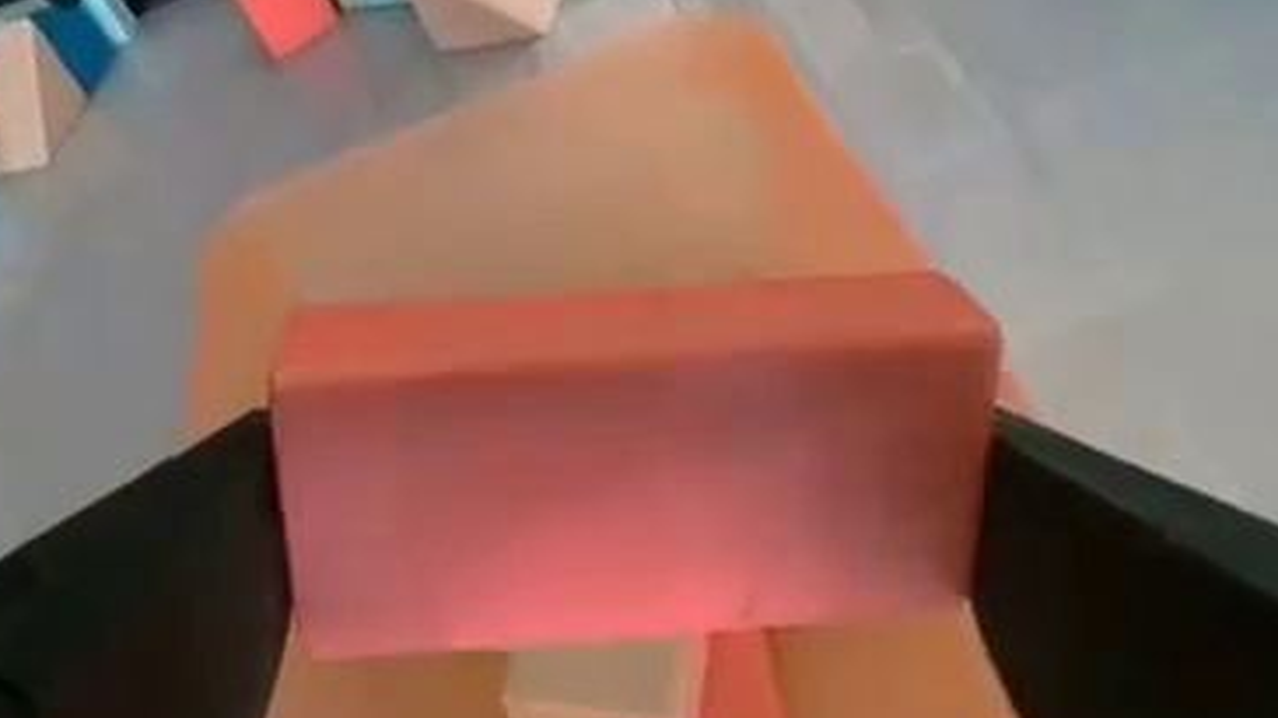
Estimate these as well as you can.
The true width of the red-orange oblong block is three centimetres.
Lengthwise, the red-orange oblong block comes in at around six centimetres.
